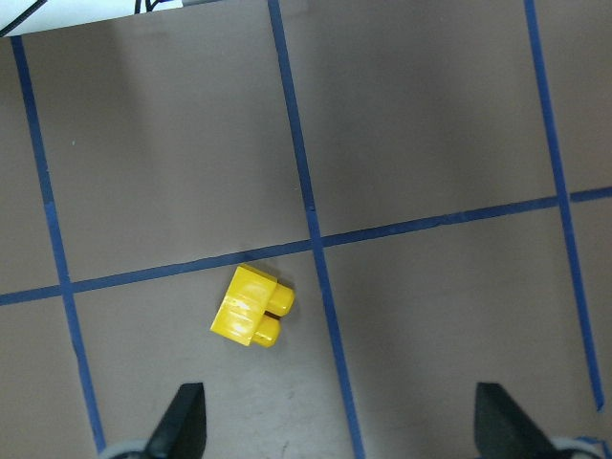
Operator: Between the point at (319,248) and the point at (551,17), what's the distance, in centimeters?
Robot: Approximately 31.2 centimeters.
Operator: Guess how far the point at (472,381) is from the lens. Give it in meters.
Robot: Approximately 0.428 meters.
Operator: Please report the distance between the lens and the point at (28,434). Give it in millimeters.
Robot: Approximately 420 millimeters.
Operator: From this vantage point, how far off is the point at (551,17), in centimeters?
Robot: Approximately 42.2 centimeters.
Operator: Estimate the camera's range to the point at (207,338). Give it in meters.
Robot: Approximately 0.421 meters.
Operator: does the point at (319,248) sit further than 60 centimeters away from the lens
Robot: No.
